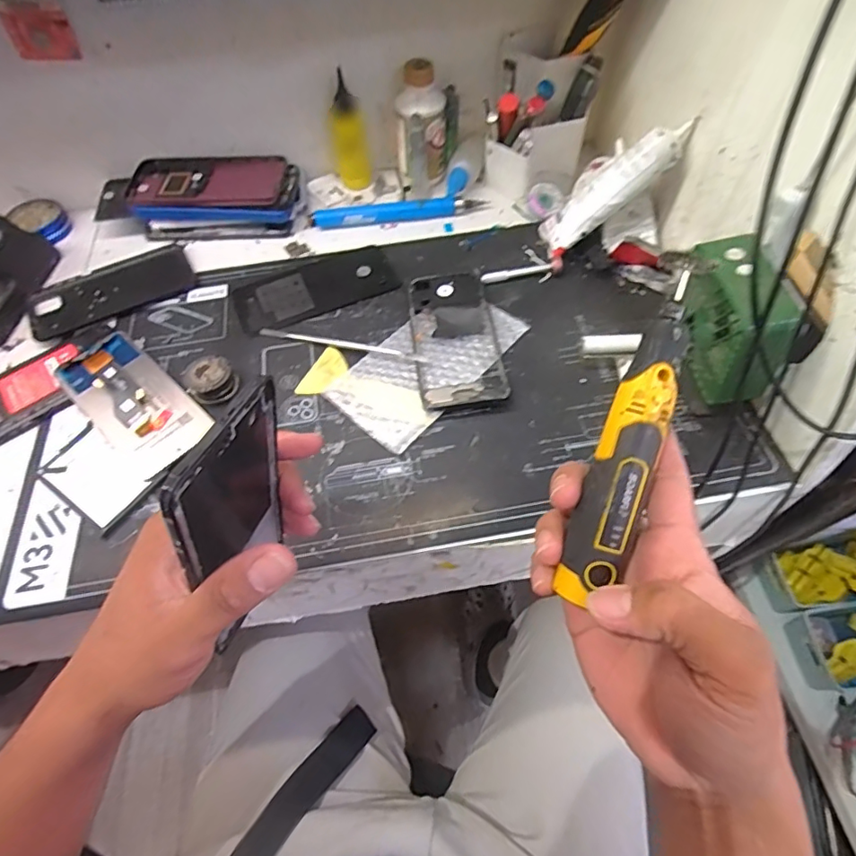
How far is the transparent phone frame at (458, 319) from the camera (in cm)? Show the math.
Edge pixels: (447, 274), (467, 407)
True size ≈ 12.1 cm
Size in the image = √((467 - 447)² + (407 - 274)²) = 134 px
Focal length ≈ 510 px
Distance from the camera = focal length · true size / size in the image = 510 · 12.1 / 134 = 46.1 cm
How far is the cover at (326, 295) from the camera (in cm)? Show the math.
Edge pixels: (237, 315), (390, 263)
True size ≈ 16.3 cm
Size in the image = √((390 - 237)² + (315 - 263)²) = 162 px
Distance from the camera = focal length · true size / size in the image = 510 · 16.3 / 162 = 51.3 cm
